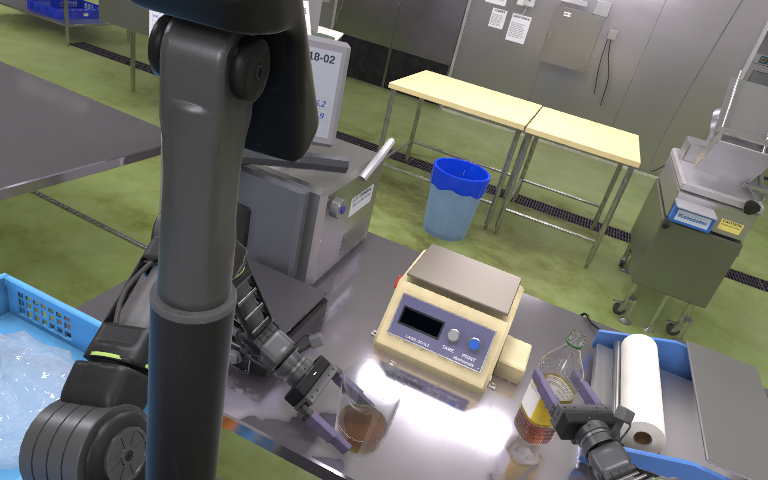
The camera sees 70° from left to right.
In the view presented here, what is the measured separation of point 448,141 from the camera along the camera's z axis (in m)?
5.825

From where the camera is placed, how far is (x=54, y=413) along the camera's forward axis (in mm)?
625

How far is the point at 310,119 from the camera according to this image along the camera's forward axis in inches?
13.46

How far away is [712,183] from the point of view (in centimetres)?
304.2

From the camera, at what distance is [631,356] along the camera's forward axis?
53.01 inches

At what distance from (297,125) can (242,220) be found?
1.143 m

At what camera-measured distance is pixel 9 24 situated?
6080 millimetres

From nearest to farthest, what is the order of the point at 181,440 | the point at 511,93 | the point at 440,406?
the point at 181,440 < the point at 440,406 < the point at 511,93

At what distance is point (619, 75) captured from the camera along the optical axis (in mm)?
6056

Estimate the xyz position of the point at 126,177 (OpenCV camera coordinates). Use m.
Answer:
(-1.661, -0.403, 3.562)

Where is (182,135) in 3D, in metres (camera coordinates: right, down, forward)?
(-0.102, -0.053, 0.280)

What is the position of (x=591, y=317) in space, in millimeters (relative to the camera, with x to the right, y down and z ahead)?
(1238, 462, 3296)

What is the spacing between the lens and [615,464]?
93.6 cm

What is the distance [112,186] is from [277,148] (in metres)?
3.480

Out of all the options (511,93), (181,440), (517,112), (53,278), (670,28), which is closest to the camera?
(181,440)

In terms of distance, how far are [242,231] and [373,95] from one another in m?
5.692

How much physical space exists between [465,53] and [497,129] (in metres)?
0.979

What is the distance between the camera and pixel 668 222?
3.044 meters

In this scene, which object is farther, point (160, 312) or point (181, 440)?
point (181, 440)

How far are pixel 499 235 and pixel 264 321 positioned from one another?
317.7cm

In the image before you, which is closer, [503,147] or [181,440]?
[181,440]

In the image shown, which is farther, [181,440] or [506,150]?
[506,150]

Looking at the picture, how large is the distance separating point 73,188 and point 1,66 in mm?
924
